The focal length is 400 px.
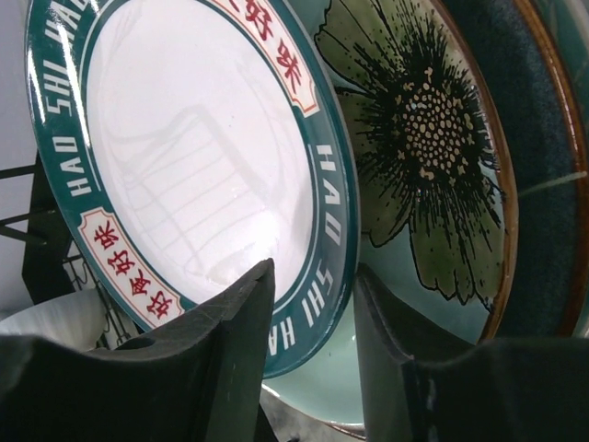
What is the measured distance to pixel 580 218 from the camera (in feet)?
0.278

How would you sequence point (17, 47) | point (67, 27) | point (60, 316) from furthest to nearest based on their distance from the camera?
point (17, 47) → point (60, 316) → point (67, 27)

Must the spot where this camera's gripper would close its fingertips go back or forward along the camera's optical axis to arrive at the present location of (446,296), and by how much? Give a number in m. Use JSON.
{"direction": "back", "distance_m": 0.028}

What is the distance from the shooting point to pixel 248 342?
3.92 inches

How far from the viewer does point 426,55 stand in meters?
0.097

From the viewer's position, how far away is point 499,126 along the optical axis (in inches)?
3.35

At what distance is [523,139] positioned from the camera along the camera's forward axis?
0.284ft

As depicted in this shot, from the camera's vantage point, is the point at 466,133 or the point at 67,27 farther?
the point at 67,27

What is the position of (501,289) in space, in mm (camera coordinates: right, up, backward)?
(52, -17, -96)

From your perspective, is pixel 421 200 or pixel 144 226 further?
pixel 144 226

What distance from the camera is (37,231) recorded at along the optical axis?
1.453ft

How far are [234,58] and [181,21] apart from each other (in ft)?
0.098

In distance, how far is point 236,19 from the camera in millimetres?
131

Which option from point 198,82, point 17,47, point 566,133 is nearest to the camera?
point 566,133

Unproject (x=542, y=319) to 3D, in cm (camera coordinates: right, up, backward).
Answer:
(6.5, -2.6, -9.9)

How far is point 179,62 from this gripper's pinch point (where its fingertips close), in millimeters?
97

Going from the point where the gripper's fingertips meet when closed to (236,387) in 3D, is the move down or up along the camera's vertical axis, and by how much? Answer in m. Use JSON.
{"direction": "down", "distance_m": 0.017}

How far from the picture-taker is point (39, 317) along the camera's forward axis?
464mm

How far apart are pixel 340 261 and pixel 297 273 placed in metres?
0.032

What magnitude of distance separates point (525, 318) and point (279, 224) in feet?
0.296

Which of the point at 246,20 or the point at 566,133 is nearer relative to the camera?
the point at 566,133

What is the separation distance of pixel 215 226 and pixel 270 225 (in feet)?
0.114

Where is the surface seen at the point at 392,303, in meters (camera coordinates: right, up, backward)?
(0.025, -0.021, -0.098)

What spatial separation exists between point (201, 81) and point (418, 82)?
89 mm

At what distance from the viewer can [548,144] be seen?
0.275 feet

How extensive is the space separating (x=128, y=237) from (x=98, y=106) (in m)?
0.069

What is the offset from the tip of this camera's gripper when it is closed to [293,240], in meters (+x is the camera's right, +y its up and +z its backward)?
(-0.007, 0.011, -0.001)
